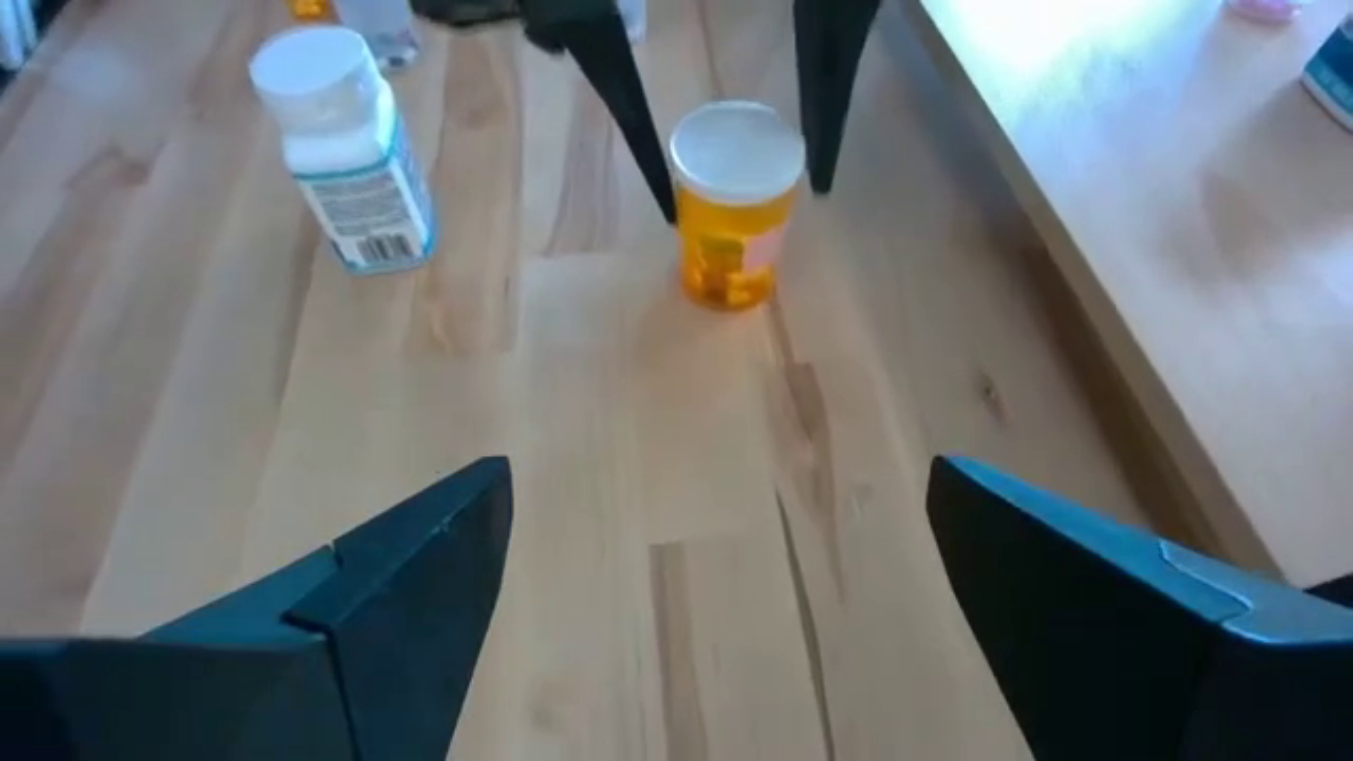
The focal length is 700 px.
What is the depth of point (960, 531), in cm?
9.8
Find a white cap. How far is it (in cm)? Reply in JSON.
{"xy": [734, 146], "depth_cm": 22.2}
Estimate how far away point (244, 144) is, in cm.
33.4
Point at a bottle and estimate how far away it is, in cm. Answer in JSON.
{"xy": [326, 94], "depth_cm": 22.7}
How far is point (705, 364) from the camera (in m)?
0.257
